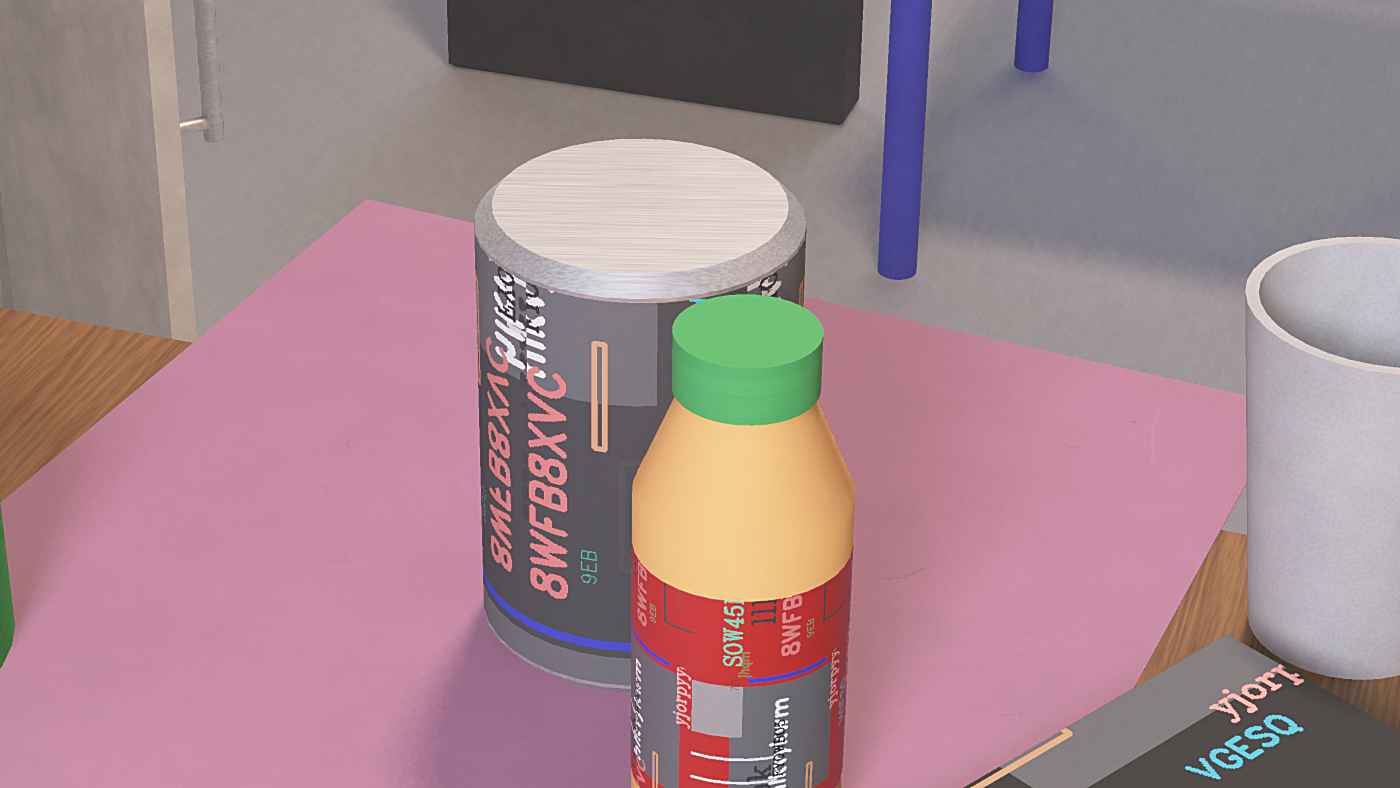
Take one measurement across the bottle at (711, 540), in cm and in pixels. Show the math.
Physical size ≈ 4.5 cm
Edges: (632, 540), (852, 540)
Size in pixels = 852 - 632 = 220 px
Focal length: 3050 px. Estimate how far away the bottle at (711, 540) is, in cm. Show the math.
Distance = focal length * physical size / size in pixels = 3050 * 4.5 / 220 = 62.4 cm
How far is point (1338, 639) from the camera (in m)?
0.71
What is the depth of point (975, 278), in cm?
216.5
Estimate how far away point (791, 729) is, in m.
0.63
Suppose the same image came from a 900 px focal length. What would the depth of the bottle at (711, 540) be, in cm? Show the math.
Distance = focal length * physical size / size in pixels = 900 * 4.5 / 220 = 18.4 cm
